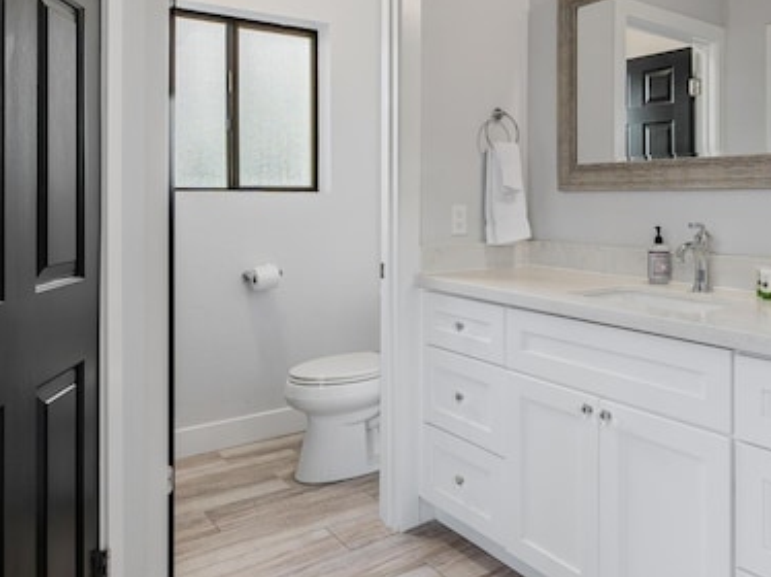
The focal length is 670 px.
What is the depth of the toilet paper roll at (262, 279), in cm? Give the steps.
Endpoints: (244, 284), (282, 270)
True size ≈ 19.0 cm
Apparent size = √((282 - 244)² + (284 - 270)²) = 40 px
Depth = focal length × true size / apparent size = 670 × 19.0 / 40 = 318.2 cm
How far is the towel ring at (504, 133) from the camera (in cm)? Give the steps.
Endpoints: (502, 108), (481, 152)
True size ≈ 19.4 cm
Apparent size = √((502 - 481)² + (152 - 108)²) = 49 px
Depth = focal length × true size / apparent size = 670 × 19.4 / 49 = 265.3 cm
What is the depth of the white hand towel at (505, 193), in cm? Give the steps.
Endpoints: (508, 141), (507, 245)
True size ≈ 39.8 cm
Apparent size = √((508 - 507)² + (245 - 141)²) = 104 px
Depth = focal length × true size / apparent size = 670 × 39.8 / 104 = 256.4 cm
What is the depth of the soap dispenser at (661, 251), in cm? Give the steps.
Endpoints: (659, 226), (659, 284)
True size ≈ 19.2 cm
Apparent size = 284 - 226 = 58 px
Depth = focal length × true size / apparent size = 670 × 19.2 / 58 = 221.8 cm
